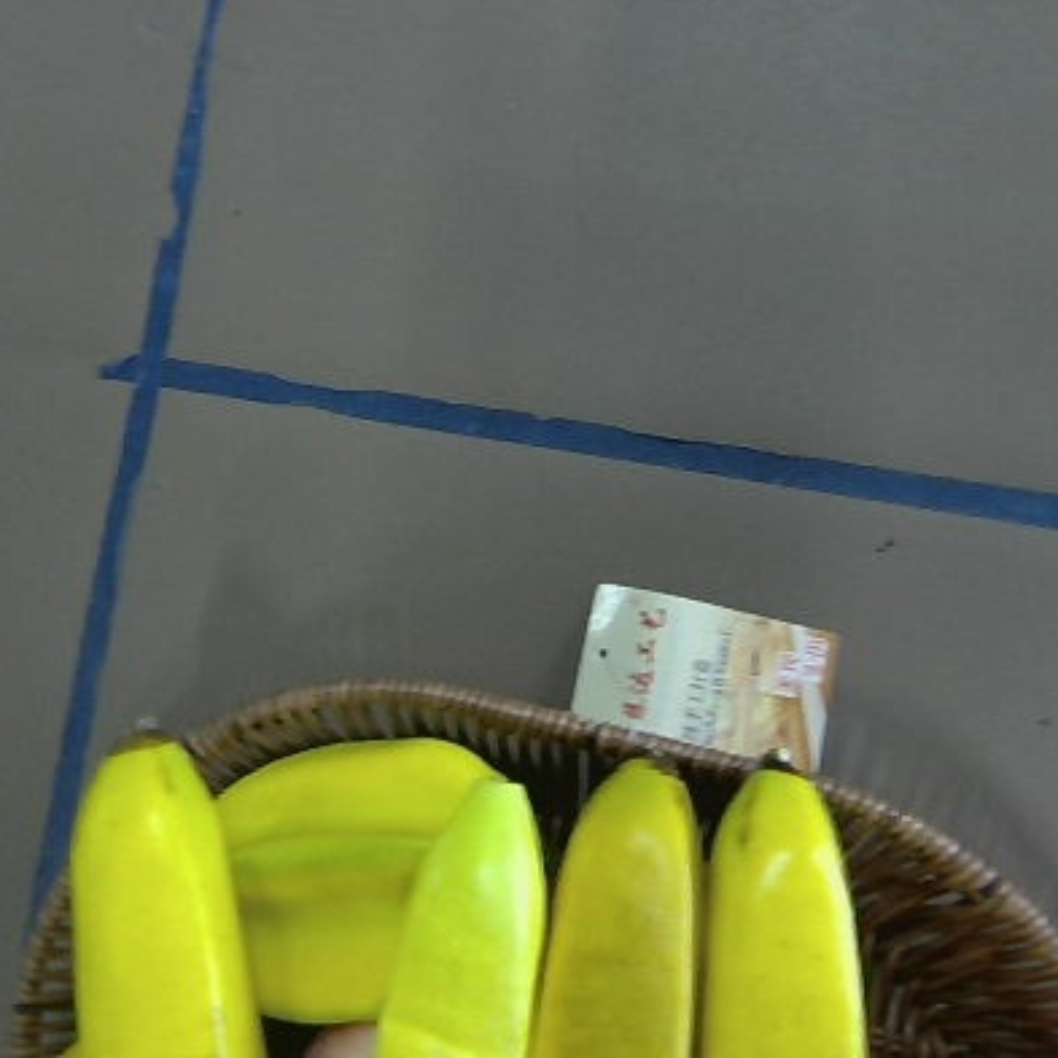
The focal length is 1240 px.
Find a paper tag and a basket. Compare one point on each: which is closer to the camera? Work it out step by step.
Paper tag: at (685, 668), depth ≈ 34.9 cm
Basket: at (973, 975), depth ≈ 30.9 cm
Compare the depths: 30.9 < 34.9
Answer: basket
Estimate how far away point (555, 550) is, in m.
0.383
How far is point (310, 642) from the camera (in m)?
0.396
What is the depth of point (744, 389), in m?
0.376
